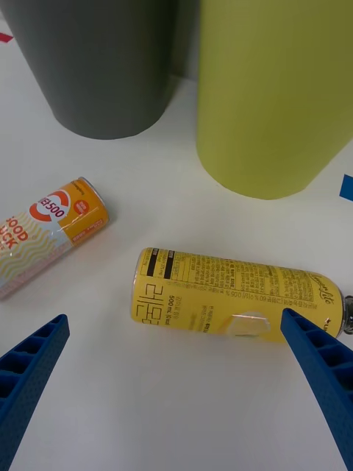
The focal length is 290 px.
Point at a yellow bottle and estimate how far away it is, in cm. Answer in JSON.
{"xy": [235, 294], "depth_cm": 21.6}
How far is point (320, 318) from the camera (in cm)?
21.5
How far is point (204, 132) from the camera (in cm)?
31.3
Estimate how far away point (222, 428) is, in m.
0.230
